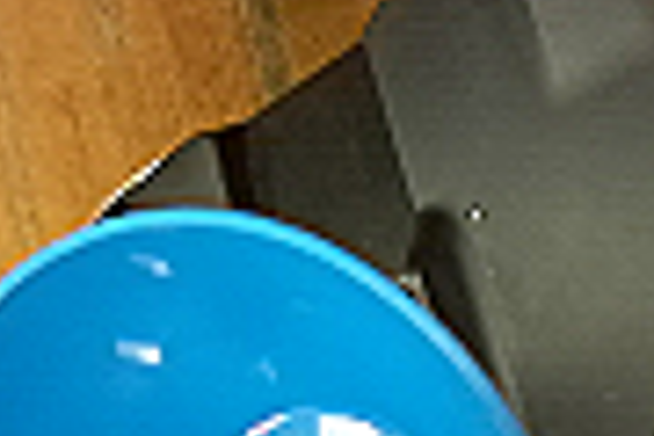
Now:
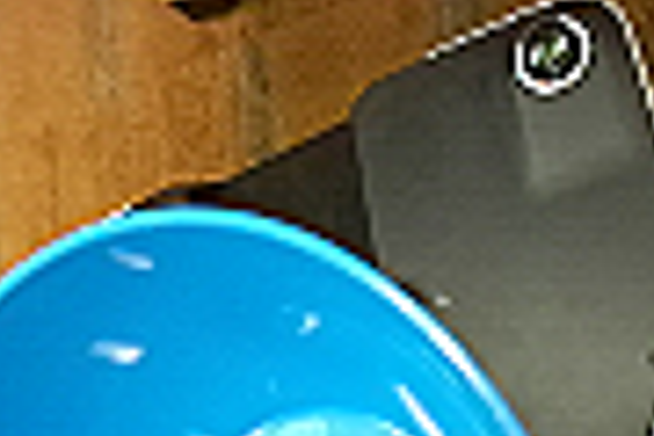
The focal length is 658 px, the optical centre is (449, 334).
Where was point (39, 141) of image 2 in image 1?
[58, 101]
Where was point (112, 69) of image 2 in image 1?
[114, 12]
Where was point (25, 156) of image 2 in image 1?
[47, 118]
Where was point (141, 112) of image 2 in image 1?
[152, 56]
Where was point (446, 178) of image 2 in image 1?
[466, 91]
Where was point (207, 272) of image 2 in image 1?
moved
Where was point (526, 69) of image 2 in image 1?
out of view
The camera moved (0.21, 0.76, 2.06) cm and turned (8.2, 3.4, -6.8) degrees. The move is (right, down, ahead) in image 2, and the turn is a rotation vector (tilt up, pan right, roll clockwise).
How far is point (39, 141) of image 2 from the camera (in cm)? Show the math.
In image 1: (58, 101)
Lens distortion: small
With the camera's turn undone = (58, 101) rotated by (-8.2, -3.4, 6.8) degrees = (47, 150)
Disparity in y = 150 - 141 = 9 px, too small to triangulate
Estimated depth ~ 113.2 cm
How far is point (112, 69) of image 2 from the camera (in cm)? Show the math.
In image 1: (114, 12)
Lens distortion: small
With the camera's turn undone = (114, 12) rotated by (-8.2, -3.4, 6.8) degrees = (120, 77)
Disparity in x = 120 - 112 = 8 px, too small to triangulate
Estimated depth ~ 106.2 cm
